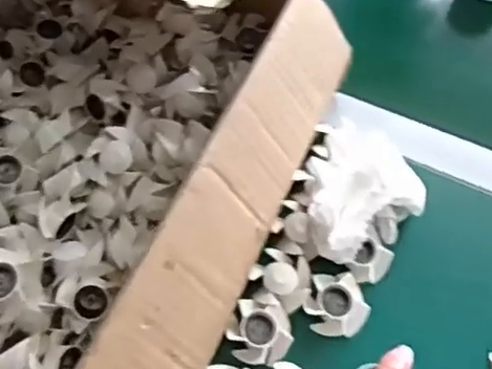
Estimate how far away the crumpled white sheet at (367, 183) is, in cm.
46.2
